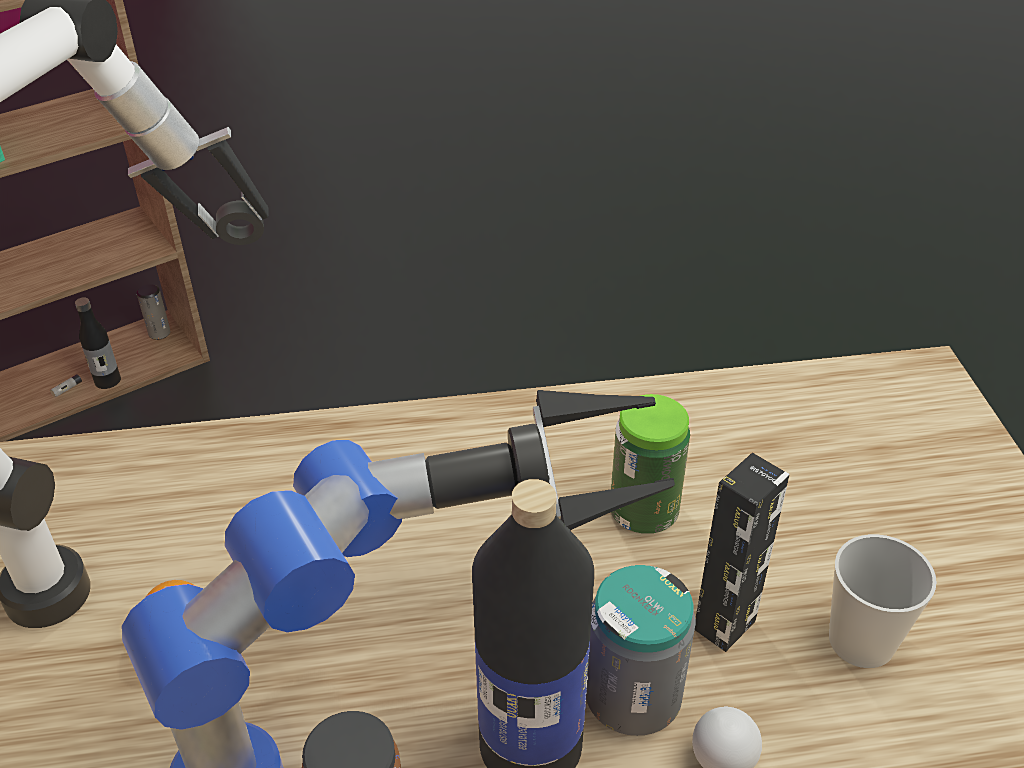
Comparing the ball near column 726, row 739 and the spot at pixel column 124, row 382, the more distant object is the spot at pixel column 124, row 382.
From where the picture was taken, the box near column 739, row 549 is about 37 inches away.
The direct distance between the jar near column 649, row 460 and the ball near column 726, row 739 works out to 11 inches.
